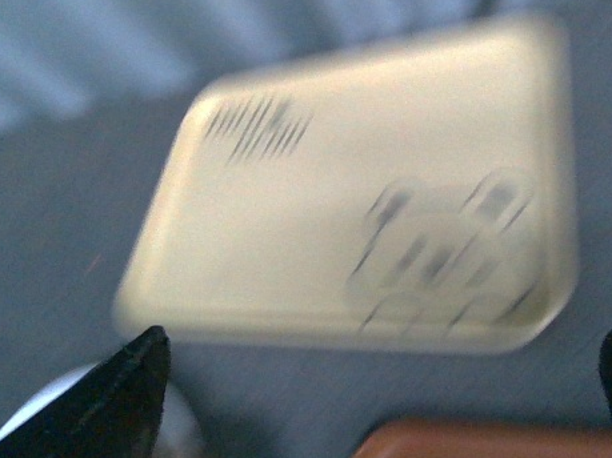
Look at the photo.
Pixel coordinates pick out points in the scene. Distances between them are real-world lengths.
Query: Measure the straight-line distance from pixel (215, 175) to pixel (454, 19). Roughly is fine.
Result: About 8 inches.
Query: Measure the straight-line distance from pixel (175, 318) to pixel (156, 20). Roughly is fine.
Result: About 11 inches.
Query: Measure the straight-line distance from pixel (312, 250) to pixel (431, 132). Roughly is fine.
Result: About 4 inches.
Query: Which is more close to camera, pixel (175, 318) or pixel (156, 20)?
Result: Pixel (175, 318).
